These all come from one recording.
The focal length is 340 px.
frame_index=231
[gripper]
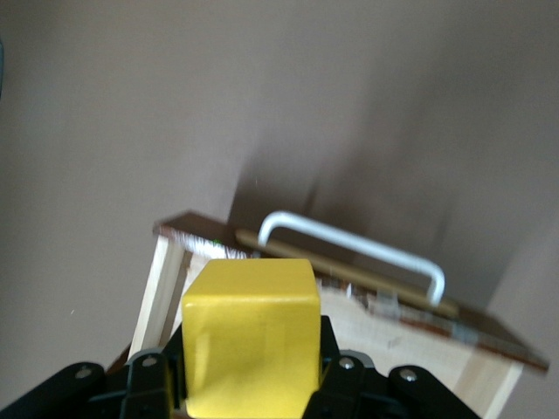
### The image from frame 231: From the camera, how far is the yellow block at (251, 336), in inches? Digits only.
5.1

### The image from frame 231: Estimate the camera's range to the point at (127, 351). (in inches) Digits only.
12.1

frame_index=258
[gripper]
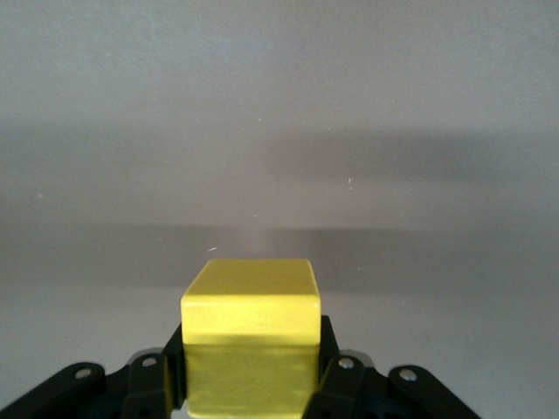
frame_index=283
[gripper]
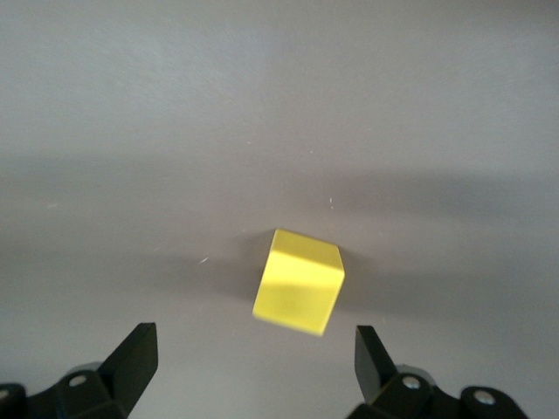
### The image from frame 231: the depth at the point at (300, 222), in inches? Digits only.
11.5

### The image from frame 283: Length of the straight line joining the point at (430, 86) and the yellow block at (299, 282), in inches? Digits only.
6.2

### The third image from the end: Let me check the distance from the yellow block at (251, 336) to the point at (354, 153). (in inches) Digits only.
12.8

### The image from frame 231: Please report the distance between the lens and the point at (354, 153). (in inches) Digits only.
16.3

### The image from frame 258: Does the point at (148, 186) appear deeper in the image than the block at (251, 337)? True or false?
true

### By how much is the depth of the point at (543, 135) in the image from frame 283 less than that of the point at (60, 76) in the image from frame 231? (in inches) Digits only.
8.2

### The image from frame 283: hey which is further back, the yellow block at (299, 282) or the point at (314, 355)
point at (314, 355)

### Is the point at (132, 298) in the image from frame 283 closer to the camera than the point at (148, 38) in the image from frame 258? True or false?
false

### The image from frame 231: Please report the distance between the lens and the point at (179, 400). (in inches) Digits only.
4.9

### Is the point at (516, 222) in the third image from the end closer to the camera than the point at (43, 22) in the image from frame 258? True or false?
false

